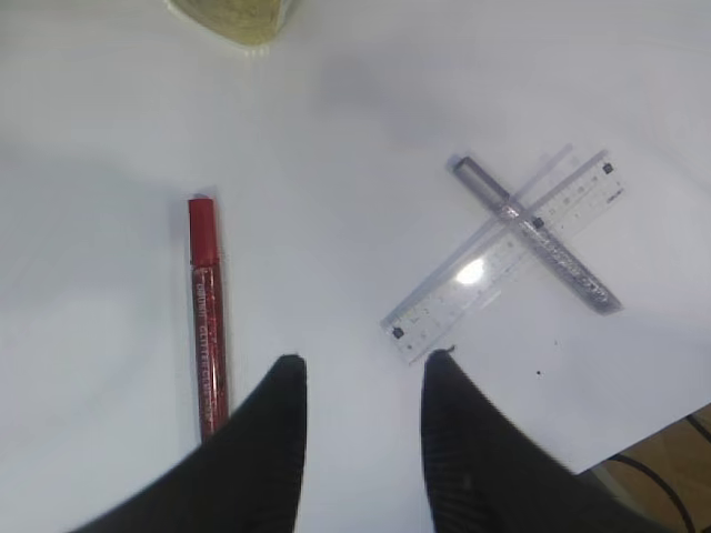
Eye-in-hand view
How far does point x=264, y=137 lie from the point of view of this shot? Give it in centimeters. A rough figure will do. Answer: 28 centimeters
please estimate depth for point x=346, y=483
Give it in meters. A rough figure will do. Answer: 0.29 meters
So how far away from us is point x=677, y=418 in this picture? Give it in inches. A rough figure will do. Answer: 13 inches
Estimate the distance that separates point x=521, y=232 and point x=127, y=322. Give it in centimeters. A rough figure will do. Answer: 21 centimeters
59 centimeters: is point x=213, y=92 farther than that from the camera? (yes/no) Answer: no
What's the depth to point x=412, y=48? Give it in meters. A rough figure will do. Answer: 0.30 meters
